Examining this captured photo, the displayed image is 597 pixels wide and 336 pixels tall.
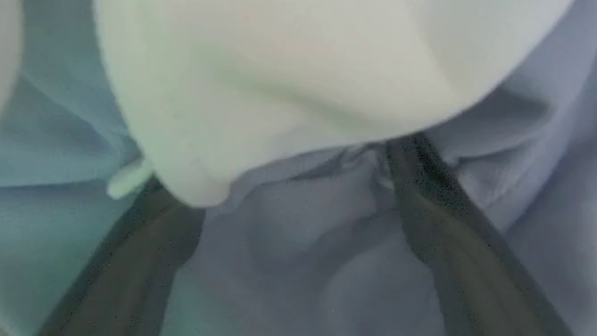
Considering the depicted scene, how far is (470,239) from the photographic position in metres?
0.07

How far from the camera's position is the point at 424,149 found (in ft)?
0.30

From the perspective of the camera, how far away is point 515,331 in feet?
0.21

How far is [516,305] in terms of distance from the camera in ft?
0.21
